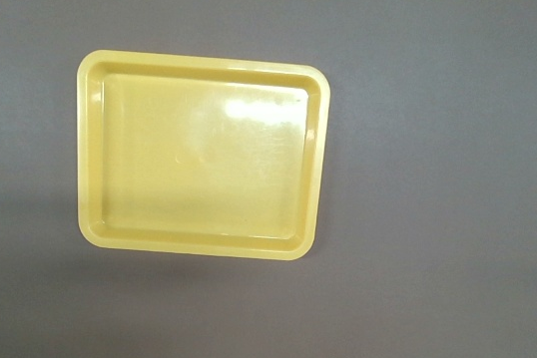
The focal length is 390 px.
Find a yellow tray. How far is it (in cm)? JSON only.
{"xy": [203, 154], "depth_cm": 54.3}
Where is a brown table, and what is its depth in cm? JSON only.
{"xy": [440, 185], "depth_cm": 54.9}
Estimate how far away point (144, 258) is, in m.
0.574
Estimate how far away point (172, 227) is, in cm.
56.6
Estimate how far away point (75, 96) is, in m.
0.528
